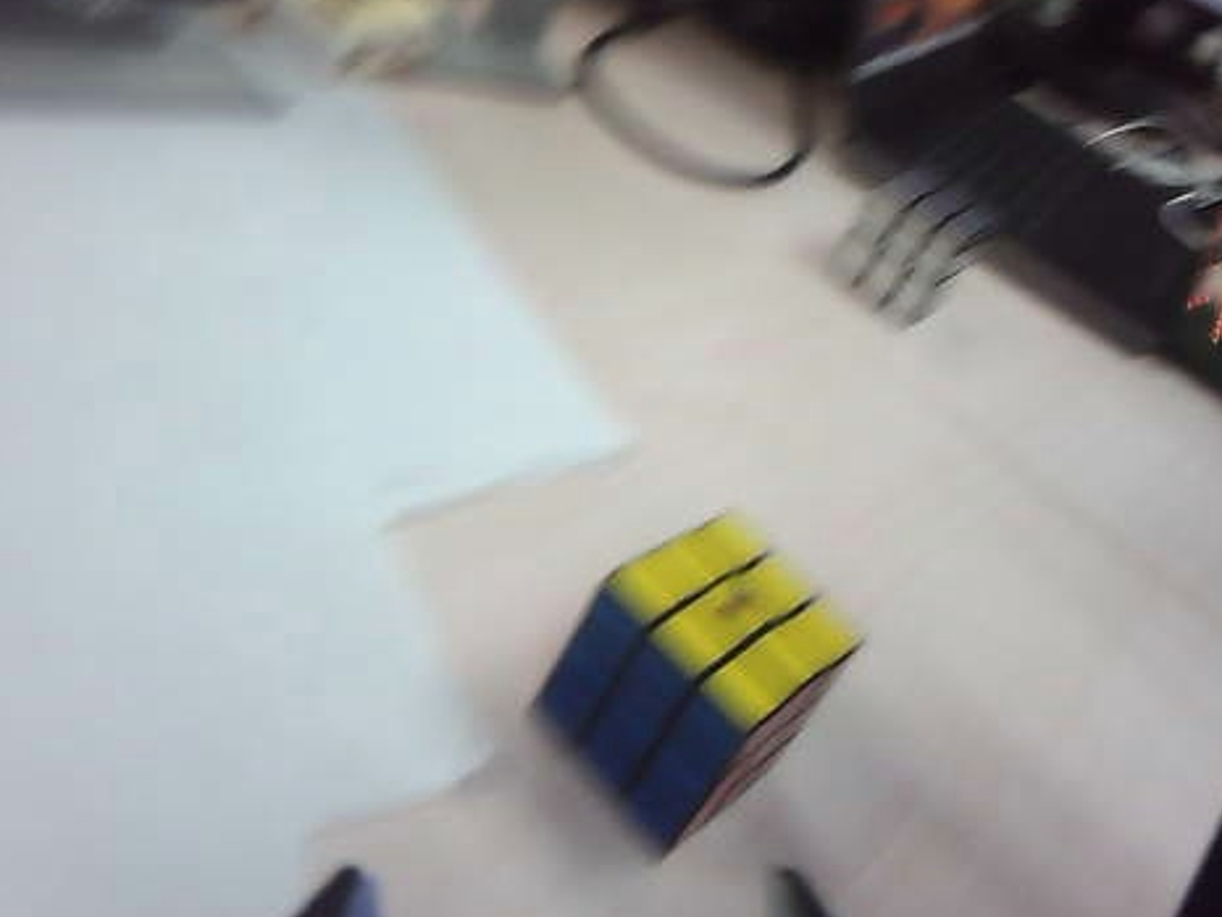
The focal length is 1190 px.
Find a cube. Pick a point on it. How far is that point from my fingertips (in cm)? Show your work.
Where the fingertips would meet: pixel (568, 883), depth ≈ 9.5 cm
Cube: pixel (700, 658), depth ≈ 31.2 cm
Ahead = object depth − fingertip depth = 31.2 − 9.5 = 21.7 cm
Right of the fingertips ≈ 1.3 cm
Down from the fingertips ≈ 2.8 cm
Distance = √(ahead² + right² + down²) = √(21.7² + 1.3² + 2.8²) = 21.9 cm
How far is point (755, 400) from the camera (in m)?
0.532
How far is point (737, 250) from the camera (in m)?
0.643
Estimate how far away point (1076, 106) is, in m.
1.226
